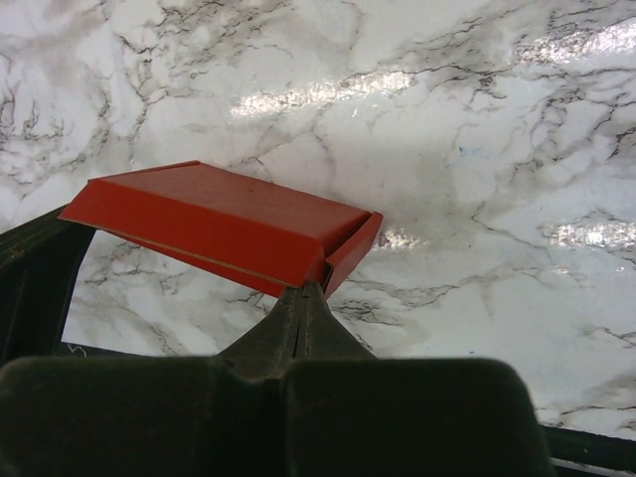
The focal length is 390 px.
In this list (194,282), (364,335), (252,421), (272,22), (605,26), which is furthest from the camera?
(194,282)

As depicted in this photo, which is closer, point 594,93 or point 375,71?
point 594,93

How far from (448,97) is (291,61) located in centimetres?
8.8

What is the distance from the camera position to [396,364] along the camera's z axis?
3.4cm

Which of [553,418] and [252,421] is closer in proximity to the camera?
[252,421]

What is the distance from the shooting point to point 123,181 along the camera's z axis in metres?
0.189

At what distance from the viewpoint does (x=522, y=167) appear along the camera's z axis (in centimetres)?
18.7

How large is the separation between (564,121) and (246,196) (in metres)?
0.153

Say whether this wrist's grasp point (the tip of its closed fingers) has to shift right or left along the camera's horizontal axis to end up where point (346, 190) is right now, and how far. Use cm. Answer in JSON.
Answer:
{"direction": "right", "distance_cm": 2.1}

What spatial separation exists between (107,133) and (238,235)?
0.188m

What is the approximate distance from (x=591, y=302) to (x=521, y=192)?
0.215 ft

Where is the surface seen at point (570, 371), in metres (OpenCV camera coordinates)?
(0.133, 0.069, 0.204)

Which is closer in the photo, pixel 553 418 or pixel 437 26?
pixel 437 26

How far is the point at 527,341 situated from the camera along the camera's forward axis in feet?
0.685

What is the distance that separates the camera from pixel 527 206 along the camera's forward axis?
0.625ft

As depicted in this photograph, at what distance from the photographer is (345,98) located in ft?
0.688

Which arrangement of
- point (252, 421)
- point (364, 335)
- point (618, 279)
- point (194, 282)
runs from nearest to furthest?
1. point (252, 421)
2. point (618, 279)
3. point (364, 335)
4. point (194, 282)

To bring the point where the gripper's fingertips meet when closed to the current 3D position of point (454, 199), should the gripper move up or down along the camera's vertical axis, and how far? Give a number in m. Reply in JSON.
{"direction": "up", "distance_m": 0.041}

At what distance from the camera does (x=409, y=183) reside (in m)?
0.209

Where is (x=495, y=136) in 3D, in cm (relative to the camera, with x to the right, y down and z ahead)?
(8.4, -5.0, 18.7)

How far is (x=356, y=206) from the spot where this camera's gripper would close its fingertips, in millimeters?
89

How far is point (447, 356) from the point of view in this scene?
23.6 cm

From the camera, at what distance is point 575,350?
0.200 m

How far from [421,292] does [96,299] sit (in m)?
0.281

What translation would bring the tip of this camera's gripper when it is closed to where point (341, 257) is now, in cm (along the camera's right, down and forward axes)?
(1.5, -1.2, 1.6)

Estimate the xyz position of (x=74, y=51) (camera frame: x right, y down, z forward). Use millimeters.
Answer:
(-174, -134, 272)

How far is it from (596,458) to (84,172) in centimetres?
38.8
